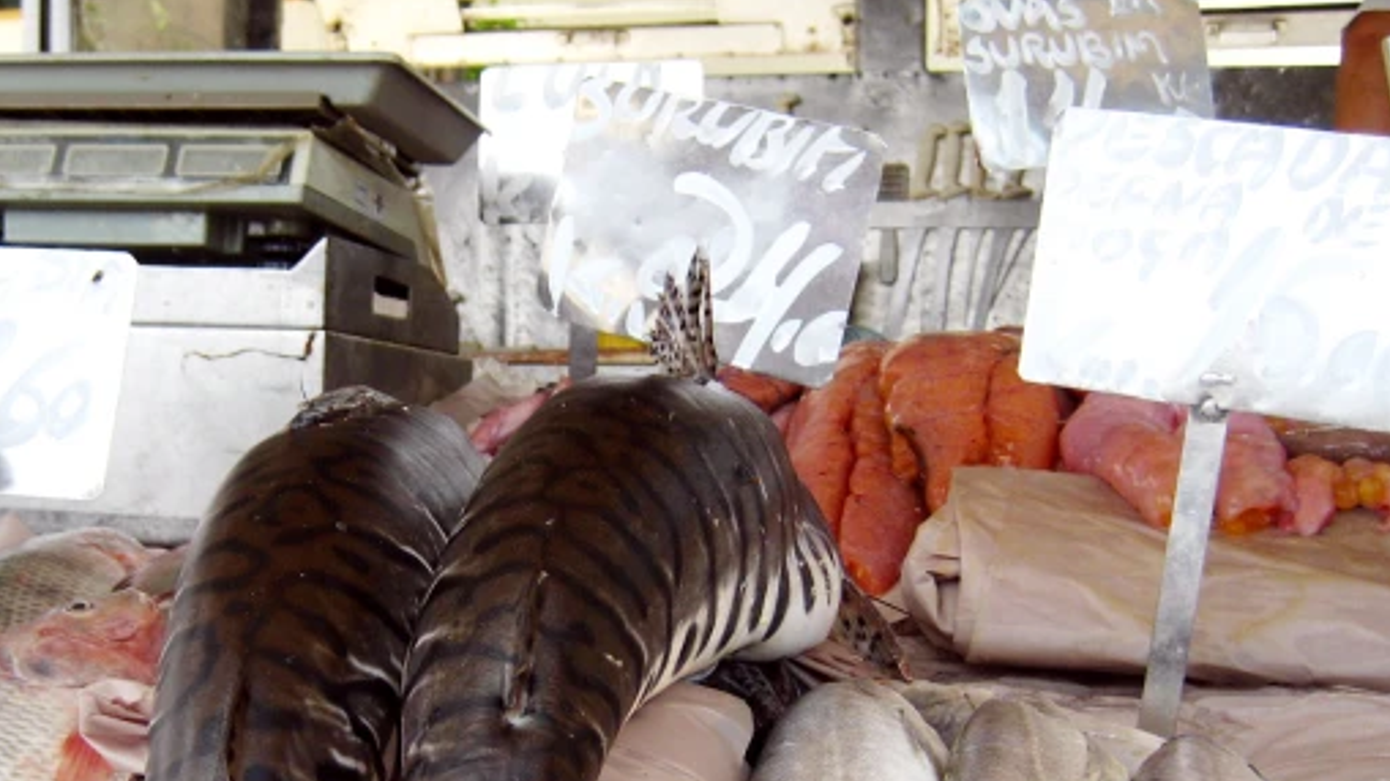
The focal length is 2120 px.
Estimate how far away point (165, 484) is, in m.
1.390
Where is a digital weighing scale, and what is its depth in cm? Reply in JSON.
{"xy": [211, 238], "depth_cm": 140.0}
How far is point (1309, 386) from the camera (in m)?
0.925
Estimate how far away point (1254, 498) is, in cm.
120.3
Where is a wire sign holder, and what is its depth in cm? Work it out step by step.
Location: (1235, 299)
Edges: (1142, 725), (1306, 135)
Apparent span = sqrt((1306 - 1142)^2 + (725 - 135)^2) = 612 px
True span: about 26.8 cm
Distance from the camera = focal length * true span / apparent span = 2120 * 26.8 / 612 = 92.8 cm
